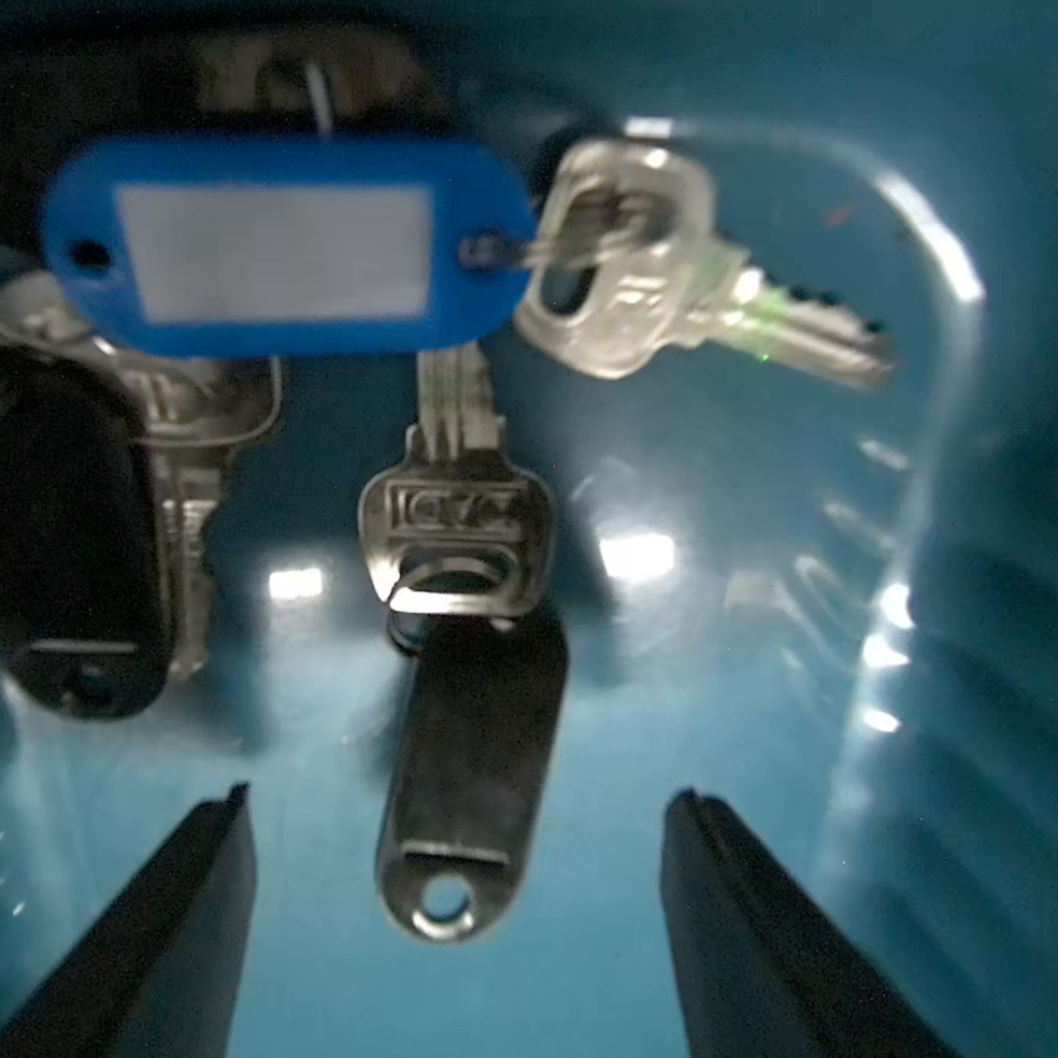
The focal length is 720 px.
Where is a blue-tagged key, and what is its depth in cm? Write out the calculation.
Location: (222, 247)
Endpoints: (43, 246), (459, 246)
Apparent size = 459 - 43 = 416 px
Physical size ~ 3.9 cm
Distance = focal length * physical size / apparent size = 720 * 3.9 / 416 = 6.8 cm
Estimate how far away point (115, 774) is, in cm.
10.3
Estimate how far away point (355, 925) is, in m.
0.121
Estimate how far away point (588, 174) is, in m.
0.079
